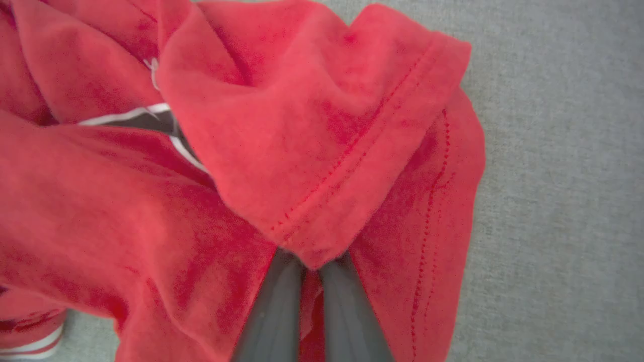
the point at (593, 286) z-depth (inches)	4
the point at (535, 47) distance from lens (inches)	5
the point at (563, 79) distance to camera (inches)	5
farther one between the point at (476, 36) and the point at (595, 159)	point at (476, 36)
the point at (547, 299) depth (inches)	4
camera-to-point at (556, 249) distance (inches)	4
